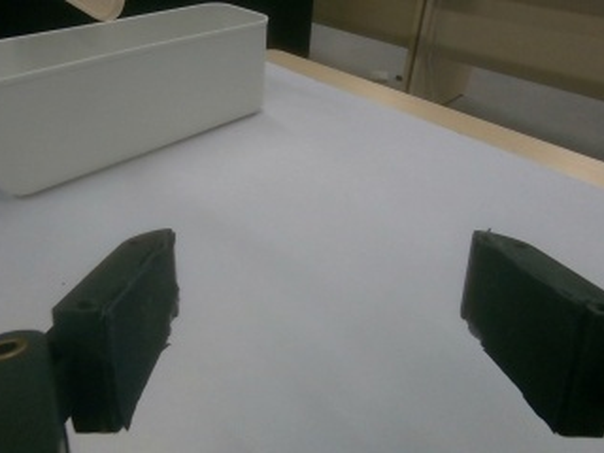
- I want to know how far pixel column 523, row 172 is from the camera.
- ~36.9 centimetres
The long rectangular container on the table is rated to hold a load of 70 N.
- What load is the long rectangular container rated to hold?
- 70 N
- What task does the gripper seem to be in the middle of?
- The open, empty gripper seems to be positioned over a table, perhaps about to pick something up or place it in a container.
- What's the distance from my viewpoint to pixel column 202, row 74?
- ~35.9 centimetres
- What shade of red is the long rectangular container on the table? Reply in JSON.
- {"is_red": false, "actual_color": "white"}
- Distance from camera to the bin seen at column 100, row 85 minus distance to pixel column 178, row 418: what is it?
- ~11.1 centimetres
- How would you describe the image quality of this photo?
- Slightly soft and grainy, with dim lighting
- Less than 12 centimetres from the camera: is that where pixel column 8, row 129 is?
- no
